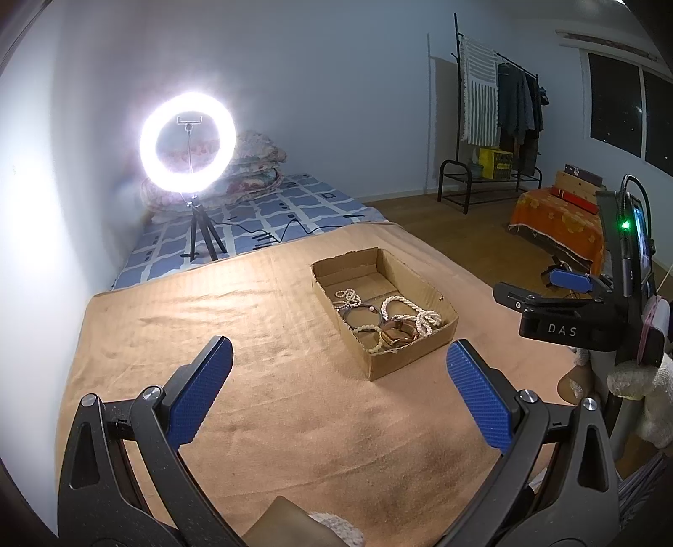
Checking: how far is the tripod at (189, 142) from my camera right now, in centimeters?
55
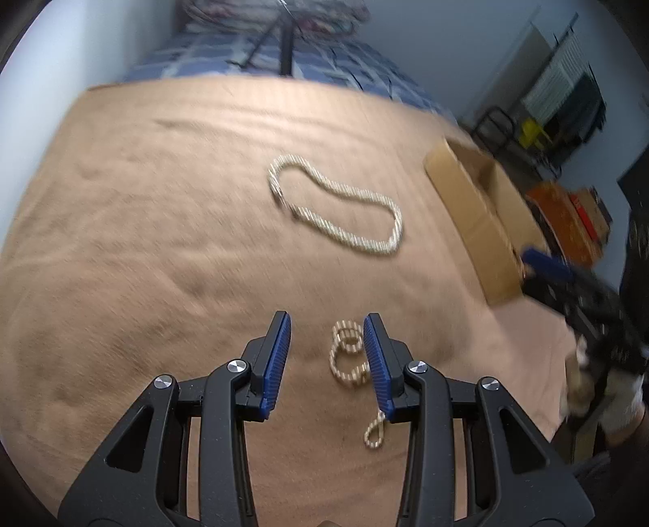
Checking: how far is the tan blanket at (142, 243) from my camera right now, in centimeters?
18
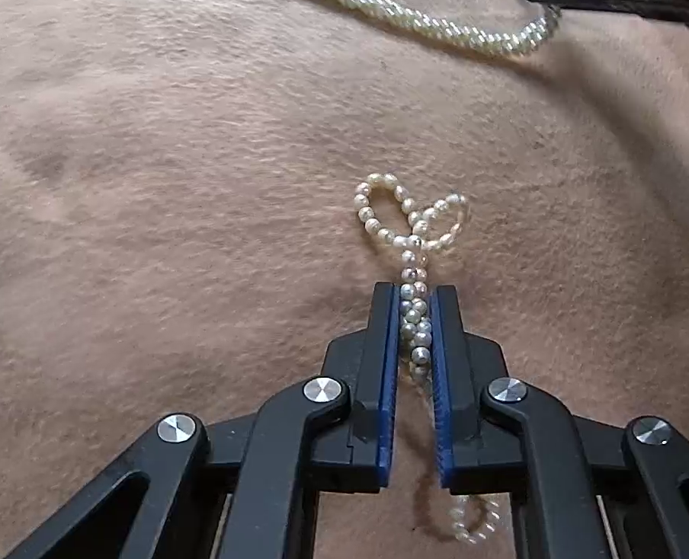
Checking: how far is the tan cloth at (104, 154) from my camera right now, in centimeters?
15
